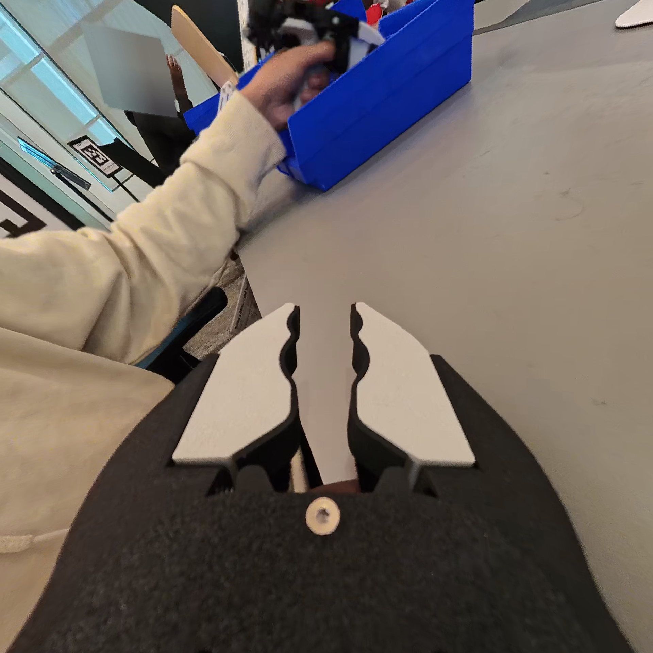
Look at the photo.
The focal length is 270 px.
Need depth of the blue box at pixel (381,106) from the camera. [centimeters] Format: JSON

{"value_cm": 35.8}

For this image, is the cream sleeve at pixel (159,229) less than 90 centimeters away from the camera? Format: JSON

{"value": true}

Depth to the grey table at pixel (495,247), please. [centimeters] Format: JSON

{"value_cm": 20.0}

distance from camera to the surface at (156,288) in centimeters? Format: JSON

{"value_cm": 38.2}

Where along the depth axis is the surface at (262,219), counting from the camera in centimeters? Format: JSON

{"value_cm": 45.8}

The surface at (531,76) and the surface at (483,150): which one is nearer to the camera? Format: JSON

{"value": "surface at (483,150)"}

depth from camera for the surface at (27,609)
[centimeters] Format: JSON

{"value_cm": 15.6}

